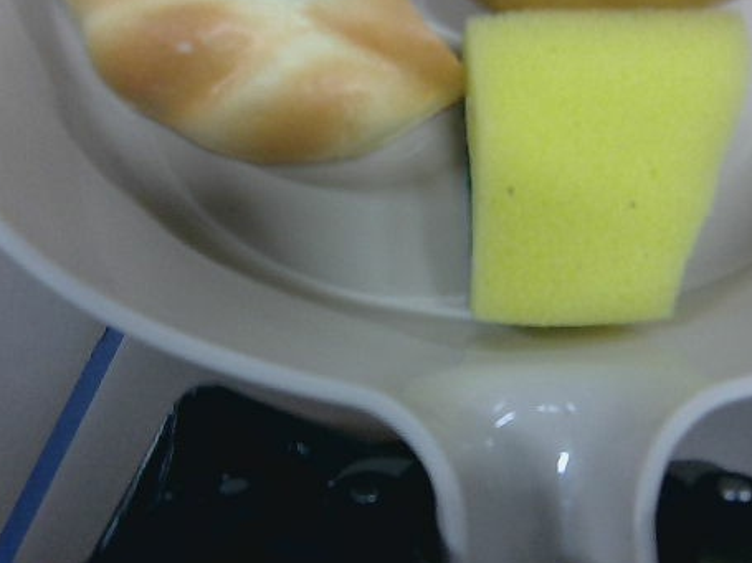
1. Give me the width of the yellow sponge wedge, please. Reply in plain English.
Side to side, the width of the yellow sponge wedge is about 1.8 in.
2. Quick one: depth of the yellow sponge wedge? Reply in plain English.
From the look of it, the yellow sponge wedge is 5.6 in from the camera.
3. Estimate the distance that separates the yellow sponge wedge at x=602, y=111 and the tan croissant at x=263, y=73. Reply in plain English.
The distance from the yellow sponge wedge at x=602, y=111 to the tan croissant at x=263, y=73 is 2.5 in.
